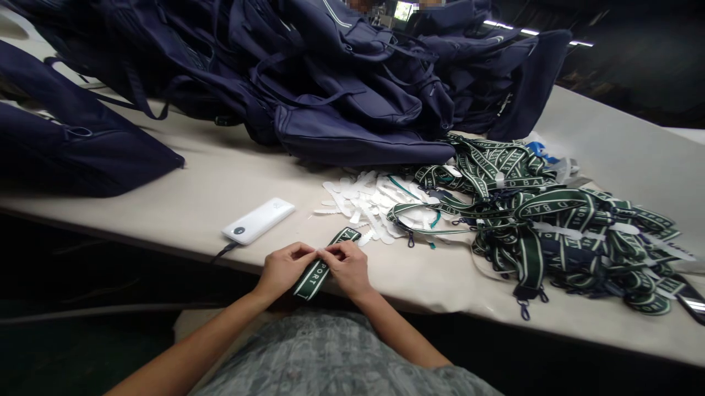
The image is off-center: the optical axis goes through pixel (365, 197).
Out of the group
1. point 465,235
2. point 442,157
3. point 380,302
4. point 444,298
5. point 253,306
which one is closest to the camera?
point 253,306

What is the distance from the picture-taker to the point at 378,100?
20.64 inches

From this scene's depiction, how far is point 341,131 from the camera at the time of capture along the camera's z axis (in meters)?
0.428

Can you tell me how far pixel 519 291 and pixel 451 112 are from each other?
72.5cm

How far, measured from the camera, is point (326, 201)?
48.5cm

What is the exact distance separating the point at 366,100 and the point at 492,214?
1.811 ft

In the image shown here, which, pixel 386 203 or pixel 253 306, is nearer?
pixel 253 306

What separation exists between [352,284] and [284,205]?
28.2cm

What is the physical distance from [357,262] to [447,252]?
25.7 centimetres

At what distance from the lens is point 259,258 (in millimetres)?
360

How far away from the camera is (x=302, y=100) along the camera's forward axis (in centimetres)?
47.9

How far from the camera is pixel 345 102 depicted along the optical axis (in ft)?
1.664

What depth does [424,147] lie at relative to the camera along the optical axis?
0.492 metres

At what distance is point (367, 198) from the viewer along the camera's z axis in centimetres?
50.4

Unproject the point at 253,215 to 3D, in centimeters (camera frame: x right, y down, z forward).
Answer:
(-25.5, 5.4, 39.4)

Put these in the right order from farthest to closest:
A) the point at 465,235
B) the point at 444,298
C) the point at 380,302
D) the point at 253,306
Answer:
1. the point at 465,235
2. the point at 444,298
3. the point at 380,302
4. the point at 253,306

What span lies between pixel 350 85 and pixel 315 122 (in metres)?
0.219

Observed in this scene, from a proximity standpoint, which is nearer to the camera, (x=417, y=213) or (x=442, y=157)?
(x=417, y=213)

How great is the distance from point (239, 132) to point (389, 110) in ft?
1.801

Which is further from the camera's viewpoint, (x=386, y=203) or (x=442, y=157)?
(x=442, y=157)

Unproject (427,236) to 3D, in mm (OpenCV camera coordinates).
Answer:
(159, 131, 439)

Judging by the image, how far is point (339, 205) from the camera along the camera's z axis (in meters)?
0.484

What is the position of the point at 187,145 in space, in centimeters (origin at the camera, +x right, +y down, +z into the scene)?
(-56.2, -22.1, 54.4)
